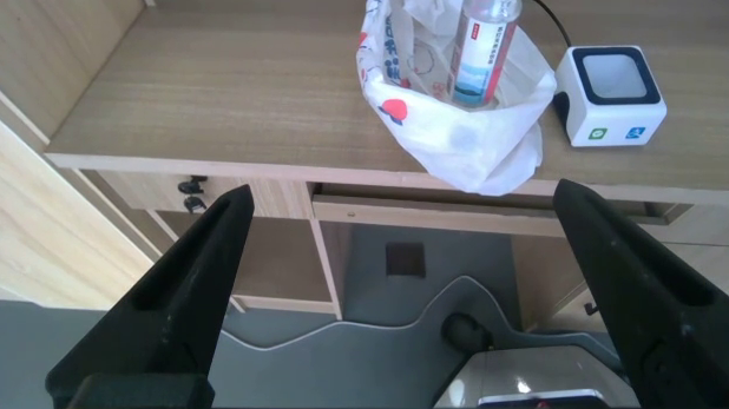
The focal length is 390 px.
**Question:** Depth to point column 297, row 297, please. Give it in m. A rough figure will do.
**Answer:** ~0.98 m

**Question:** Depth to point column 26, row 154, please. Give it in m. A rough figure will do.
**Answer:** ~0.48 m

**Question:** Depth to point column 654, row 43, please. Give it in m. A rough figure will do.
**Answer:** ~0.61 m

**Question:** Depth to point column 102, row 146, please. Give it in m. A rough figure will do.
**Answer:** ~0.48 m

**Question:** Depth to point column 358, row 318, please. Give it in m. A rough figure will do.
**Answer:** ~1.07 m

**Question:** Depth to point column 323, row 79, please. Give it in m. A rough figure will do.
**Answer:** ~0.55 m

